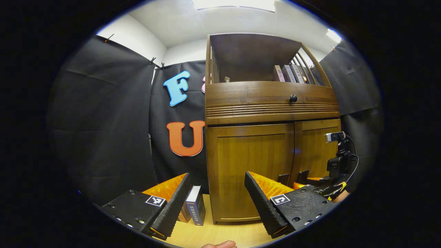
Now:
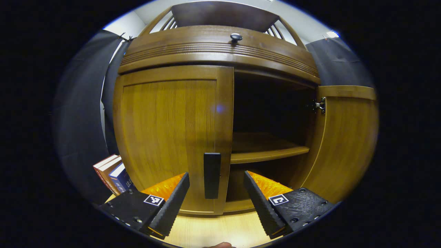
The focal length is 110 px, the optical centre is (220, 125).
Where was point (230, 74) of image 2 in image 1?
[292, 129]
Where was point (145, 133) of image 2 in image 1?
[238, 170]
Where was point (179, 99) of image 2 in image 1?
[265, 147]
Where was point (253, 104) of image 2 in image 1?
hidden
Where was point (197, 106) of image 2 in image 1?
[276, 150]
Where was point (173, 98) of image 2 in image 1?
[261, 146]
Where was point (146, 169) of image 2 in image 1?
[230, 195]
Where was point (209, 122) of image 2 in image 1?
[282, 158]
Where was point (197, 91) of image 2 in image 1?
[276, 141]
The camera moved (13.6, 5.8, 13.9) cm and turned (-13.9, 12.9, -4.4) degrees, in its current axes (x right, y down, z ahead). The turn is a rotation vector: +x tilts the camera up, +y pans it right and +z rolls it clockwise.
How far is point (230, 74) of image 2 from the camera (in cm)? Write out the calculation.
In image 1: (292, 129)
Lens distortion: too large to triangulate
Depth by eye ≈ 18.8 cm
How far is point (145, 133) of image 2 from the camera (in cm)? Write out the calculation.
In image 1: (238, 170)
Lens distortion: too large to triangulate
Depth by eye ≈ 19.9 cm
